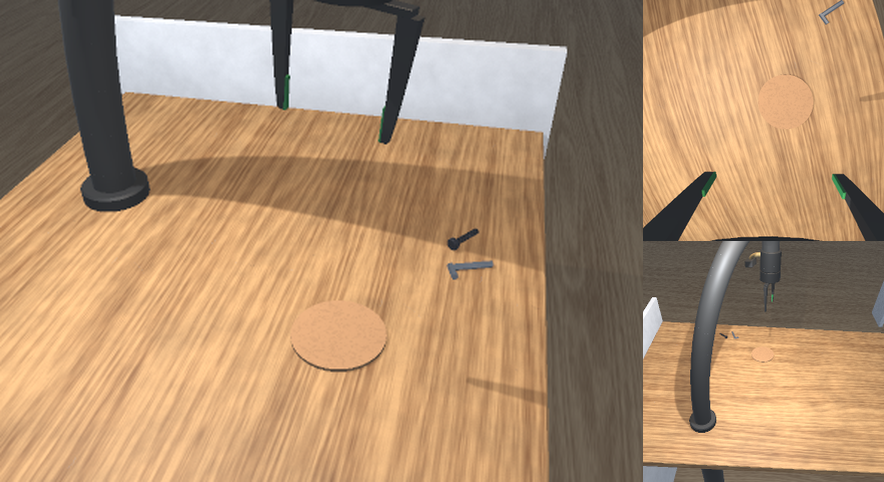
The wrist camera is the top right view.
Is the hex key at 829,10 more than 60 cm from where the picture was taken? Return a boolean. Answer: false
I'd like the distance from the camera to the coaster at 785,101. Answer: 38.6 cm
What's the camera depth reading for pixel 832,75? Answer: 36.6 cm
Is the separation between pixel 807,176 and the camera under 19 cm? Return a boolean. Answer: false
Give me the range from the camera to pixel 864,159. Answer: 39.6 cm
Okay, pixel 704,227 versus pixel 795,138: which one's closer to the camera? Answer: pixel 795,138
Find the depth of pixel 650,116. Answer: 44.0 cm
